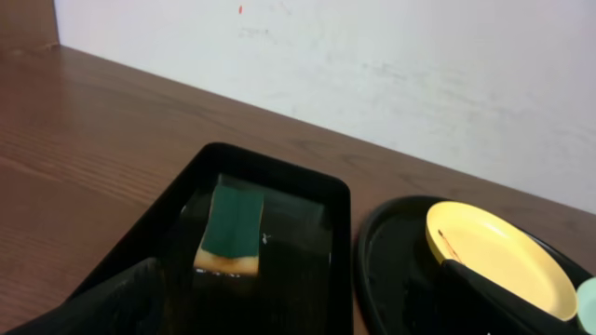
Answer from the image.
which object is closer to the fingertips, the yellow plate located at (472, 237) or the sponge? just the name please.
The sponge
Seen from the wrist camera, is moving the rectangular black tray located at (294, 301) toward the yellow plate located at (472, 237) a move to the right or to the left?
Right
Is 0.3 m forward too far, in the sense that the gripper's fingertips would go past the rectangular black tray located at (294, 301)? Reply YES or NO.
YES
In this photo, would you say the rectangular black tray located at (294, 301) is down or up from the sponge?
Down
